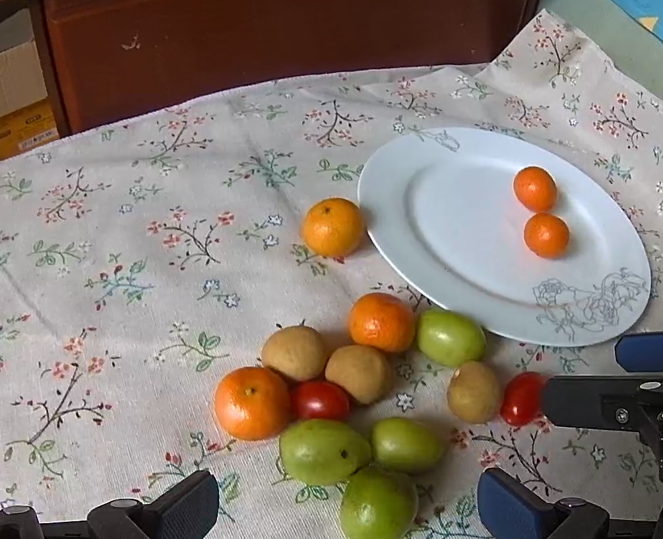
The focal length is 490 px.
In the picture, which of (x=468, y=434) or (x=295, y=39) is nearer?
(x=468, y=434)

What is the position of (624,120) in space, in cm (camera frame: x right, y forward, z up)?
(25.3, 36.7, 14.3)

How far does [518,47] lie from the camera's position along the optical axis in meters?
0.42

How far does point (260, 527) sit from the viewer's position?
0.582 feet

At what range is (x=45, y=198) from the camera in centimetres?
31.0

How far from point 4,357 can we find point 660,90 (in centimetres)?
50.8

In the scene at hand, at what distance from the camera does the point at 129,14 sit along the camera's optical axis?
314 mm

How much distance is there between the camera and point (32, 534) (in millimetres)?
71

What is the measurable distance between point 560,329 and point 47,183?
0.35 meters

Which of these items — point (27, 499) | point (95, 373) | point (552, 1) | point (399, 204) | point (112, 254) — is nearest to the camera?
point (27, 499)

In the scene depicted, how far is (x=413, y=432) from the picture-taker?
19.2cm

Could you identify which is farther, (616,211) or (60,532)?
(616,211)

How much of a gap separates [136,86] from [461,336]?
12.45 inches

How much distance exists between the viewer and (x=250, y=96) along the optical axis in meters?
0.39

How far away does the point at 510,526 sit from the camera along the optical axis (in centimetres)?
10.3

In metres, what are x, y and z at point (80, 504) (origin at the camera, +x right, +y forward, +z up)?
(-0.110, 0.174, -0.096)

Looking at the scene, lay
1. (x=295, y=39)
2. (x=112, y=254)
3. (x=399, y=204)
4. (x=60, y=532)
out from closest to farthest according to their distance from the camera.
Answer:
(x=60, y=532)
(x=112, y=254)
(x=399, y=204)
(x=295, y=39)

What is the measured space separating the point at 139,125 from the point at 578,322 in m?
0.34

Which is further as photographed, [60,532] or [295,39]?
[295,39]

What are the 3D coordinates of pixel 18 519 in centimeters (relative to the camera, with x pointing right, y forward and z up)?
(-6.5, 7.5, -4.7)

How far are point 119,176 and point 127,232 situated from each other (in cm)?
6.1

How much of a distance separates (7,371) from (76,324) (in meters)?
0.05

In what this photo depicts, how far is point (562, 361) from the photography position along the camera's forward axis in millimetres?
245
